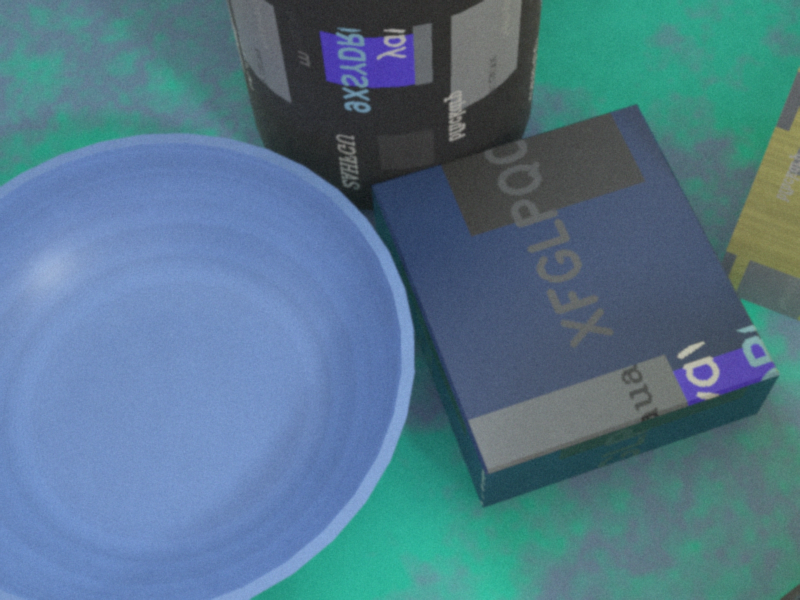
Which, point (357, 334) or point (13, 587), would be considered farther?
point (357, 334)

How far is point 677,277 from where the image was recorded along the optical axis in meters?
0.313

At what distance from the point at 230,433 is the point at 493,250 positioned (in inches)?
3.21

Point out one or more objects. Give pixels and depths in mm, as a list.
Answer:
- bowl [188,370]: 331 mm

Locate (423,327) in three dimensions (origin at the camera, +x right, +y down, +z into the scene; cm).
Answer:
(0.6, 0.7, 31.7)

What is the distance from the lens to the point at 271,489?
314mm

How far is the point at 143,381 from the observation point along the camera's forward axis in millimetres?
330

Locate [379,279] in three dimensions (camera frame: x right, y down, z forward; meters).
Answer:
(-0.005, -0.005, 0.311)

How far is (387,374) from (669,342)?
2.70 inches

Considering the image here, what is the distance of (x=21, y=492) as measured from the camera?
0.313 metres

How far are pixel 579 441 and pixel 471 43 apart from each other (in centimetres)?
9.6

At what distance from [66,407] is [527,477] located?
0.120 m

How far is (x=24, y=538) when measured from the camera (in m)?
0.302

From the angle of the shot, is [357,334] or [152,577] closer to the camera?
[152,577]

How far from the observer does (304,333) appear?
0.331m

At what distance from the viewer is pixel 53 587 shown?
0.289 meters

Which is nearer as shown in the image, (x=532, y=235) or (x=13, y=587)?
(x=13, y=587)

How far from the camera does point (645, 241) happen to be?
31.8cm
